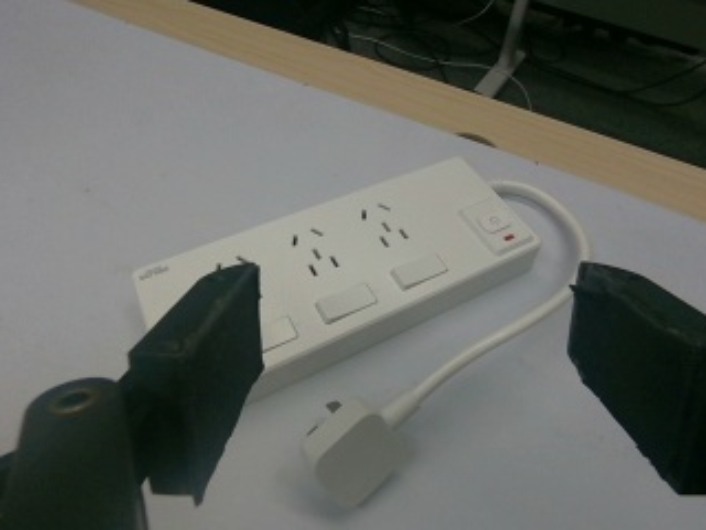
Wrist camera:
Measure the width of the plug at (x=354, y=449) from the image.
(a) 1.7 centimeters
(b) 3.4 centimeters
(b)
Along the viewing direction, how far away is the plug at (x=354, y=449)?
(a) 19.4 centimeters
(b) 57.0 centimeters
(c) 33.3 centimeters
(a)
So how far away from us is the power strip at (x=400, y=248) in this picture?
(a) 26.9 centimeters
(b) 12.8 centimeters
(a)
